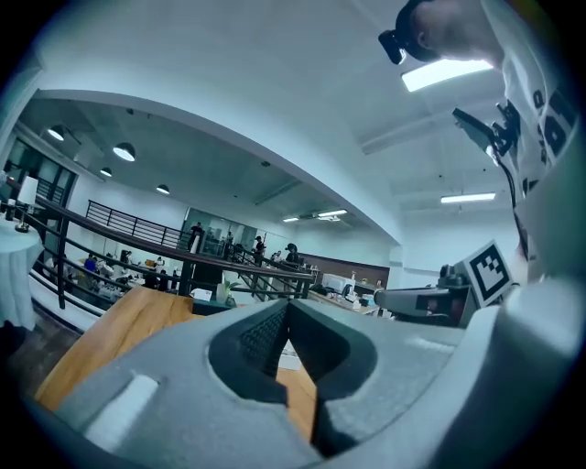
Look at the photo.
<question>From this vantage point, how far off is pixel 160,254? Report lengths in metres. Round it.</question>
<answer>Roughly 0.84 m.</answer>
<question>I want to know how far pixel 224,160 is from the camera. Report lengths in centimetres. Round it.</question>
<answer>376 cm.</answer>
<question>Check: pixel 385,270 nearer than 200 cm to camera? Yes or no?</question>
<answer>no</answer>
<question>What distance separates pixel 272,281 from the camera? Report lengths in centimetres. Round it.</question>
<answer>270 cm or so.</answer>
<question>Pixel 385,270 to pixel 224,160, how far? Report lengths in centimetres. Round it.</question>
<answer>The distance is about 625 cm.</answer>
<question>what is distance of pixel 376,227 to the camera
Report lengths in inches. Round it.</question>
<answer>I'd say 108 in.</answer>
